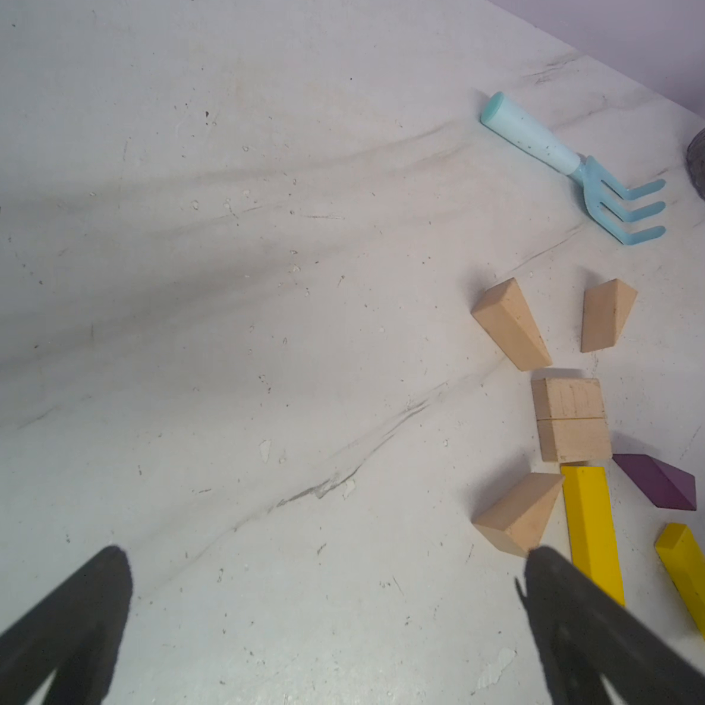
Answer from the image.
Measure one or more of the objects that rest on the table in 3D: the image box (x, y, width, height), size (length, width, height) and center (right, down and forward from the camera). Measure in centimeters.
1. wooden cube block: [472, 279, 80, 93], [6.4, 2.5, 3.0], [11.6, -1.4, 30.4] cm

